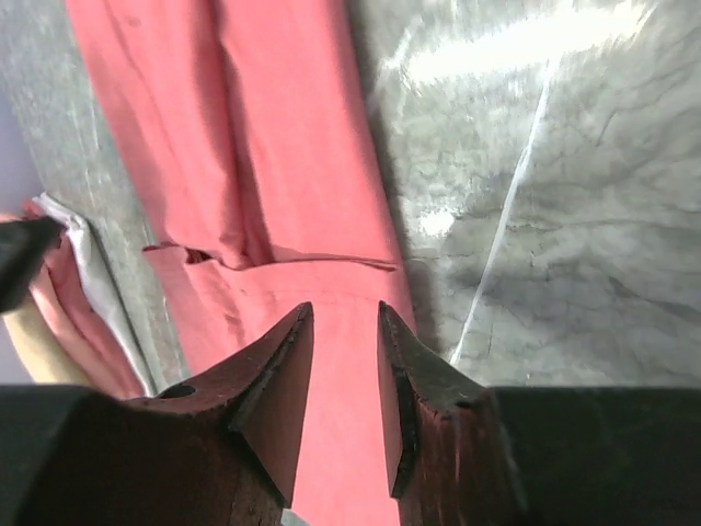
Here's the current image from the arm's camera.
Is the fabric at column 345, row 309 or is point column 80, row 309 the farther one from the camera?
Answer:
point column 80, row 309
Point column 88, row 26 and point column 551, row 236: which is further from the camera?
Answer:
point column 88, row 26
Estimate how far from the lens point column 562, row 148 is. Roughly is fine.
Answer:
5 in
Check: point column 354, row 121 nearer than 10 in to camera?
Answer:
yes
